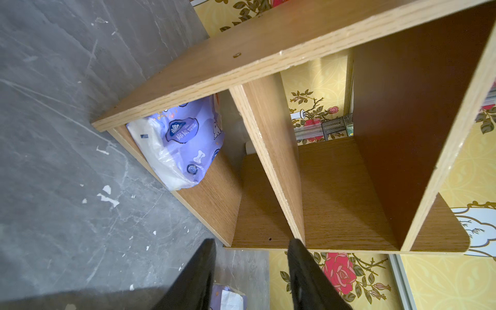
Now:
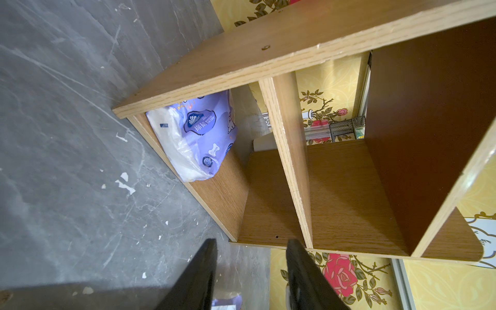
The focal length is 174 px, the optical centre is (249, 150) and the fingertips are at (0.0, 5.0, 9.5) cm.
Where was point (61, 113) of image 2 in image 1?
[35, 131]
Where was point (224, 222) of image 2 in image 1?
[217, 227]
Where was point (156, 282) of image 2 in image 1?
[145, 294]
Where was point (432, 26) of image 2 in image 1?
[385, 29]
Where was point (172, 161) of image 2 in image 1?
[155, 171]
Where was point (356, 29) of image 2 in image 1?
[316, 35]
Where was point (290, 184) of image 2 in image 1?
[274, 186]
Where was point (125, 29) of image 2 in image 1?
[103, 42]
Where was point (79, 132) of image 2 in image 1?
[56, 148]
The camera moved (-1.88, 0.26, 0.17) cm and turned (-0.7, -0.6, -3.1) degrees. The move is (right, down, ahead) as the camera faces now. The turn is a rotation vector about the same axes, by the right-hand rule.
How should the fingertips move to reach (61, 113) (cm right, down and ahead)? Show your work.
Match in image 1: (35, 131)
Lens distortion: small
Corrected for the turn = (35, 131) rotated by (0.7, 0.6, 3.1) degrees = (41, 118)
Disparity in x = 41 - 61 = -20 px
Pixels from centre = 41 - 249 = -208 px
Depth = (focal length * move right - pixels from centre * move ahead) / disparity = (174 * (-1.88) - (-208) * 0.17) / (-20) = (-327.12 - (-35.36)) / (-20) = -291.76 / (-20) = 14.6 cm
Right of the camera: about -15.9 cm
Down from the camera: about -2.9 cm
Offset = (right, down, depth) - fingertips = (-15.9, -2.9, 14.6) - (0.0, 5.0, 9.5) = (-15.9, -7.9, 5.1) cm
If I closed now, would that point be between the fingertips? no
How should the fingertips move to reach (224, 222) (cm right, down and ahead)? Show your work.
Match in image 1: (217, 227)
Lens distortion: small
Corrected for the turn = (217, 227) rotated by (0.7, 0.6, 3.1) degrees = (215, 223)
Disparity in x = 215 - 224 = -9 px, too small to triangulate
Depth: about 33.0 cm
Right of the camera: about -4.6 cm
Down from the camera: about 12.8 cm
Offset = (right, down, depth) - fingertips = (-4.6, 12.8, 33.0) - (0.0, 5.0, 9.5) = (-4.6, 7.8, 23.5) cm
If I closed now, would that point be between the fingertips? no
